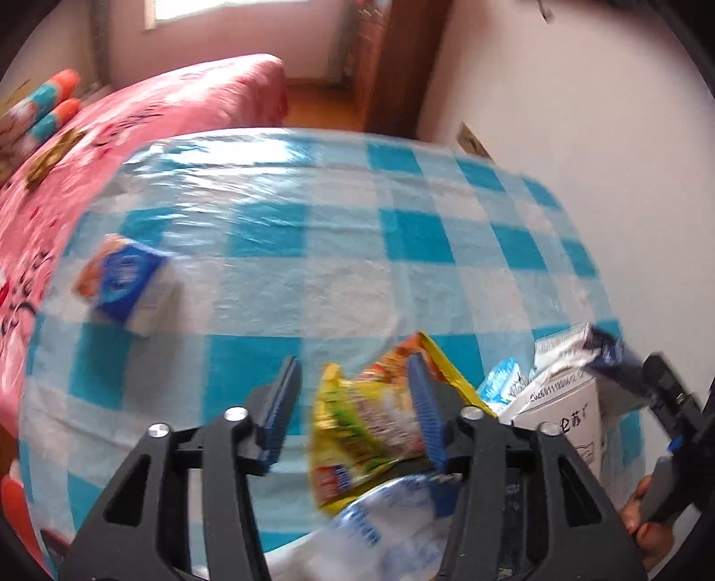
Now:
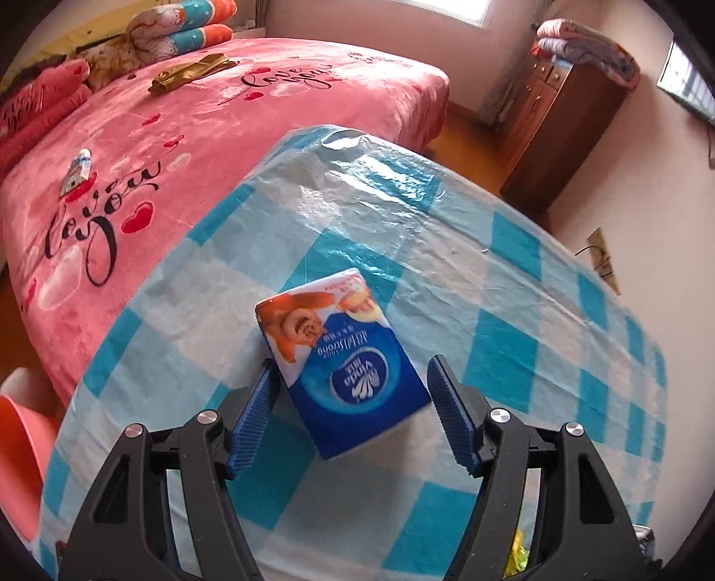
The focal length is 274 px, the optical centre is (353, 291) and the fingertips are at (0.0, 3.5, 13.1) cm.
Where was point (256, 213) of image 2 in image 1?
[93, 224]
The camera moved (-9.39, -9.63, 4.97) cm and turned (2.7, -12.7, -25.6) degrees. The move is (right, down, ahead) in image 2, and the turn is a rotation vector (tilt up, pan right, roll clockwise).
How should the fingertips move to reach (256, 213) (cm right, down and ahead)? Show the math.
Same point in image 1: (93, 224)
Lens distortion: too large to triangulate
Depth ≈ 16.5 cm
Right of the camera ≈ -6.3 cm
Down from the camera ≈ -5.1 cm
Offset = (right, down, depth) - fingertips = (-6.3, -5.1, 16.5) - (0.0, 3.5, 13.1) = (-6.3, -8.6, 3.4) cm
Would the fingertips close on that exact spot? no
